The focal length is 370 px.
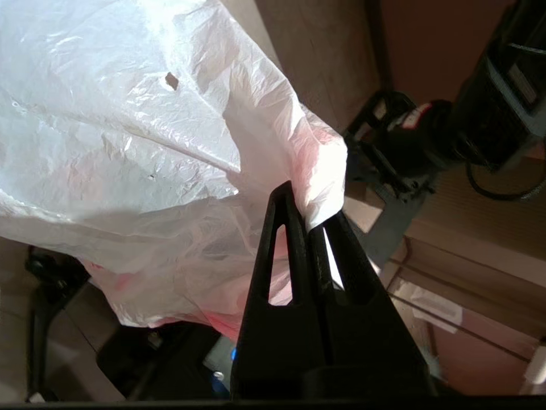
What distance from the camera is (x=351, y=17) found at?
1.15 meters

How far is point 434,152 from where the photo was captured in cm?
41.7

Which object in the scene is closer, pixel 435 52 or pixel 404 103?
pixel 404 103

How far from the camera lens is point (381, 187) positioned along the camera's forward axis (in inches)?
19.22

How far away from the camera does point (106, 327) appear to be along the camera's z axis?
1.706ft

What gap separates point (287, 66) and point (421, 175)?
0.64 meters

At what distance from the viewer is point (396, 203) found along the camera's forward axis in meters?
0.49

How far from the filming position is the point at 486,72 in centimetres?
33.6

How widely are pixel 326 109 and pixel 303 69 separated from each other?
0.551 ft

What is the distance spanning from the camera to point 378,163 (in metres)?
0.48

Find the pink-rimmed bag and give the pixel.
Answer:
(118, 142)

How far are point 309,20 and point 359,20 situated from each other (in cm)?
25.6

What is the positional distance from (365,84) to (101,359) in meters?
1.16

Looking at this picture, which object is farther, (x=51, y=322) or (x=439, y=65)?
(x=439, y=65)

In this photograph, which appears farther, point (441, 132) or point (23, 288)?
point (23, 288)

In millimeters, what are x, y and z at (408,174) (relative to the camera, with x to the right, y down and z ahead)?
(170, -39, 471)

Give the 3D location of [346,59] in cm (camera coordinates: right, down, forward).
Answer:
(23.0, -46.0, 117.9)

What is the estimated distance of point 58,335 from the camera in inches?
18.98
